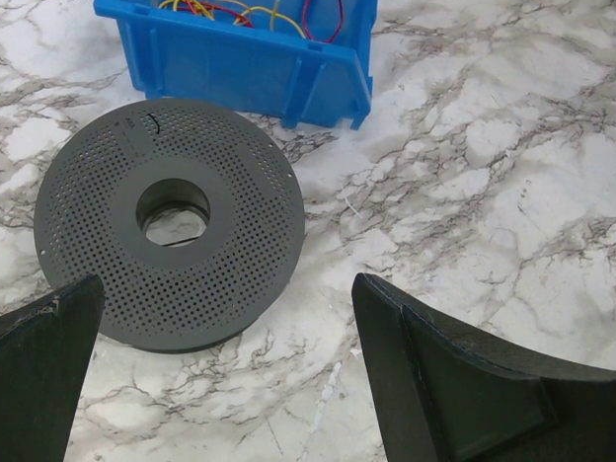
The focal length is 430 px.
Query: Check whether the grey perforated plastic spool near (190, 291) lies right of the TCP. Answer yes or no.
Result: no
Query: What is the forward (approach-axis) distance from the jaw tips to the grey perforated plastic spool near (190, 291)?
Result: 3.1 inches
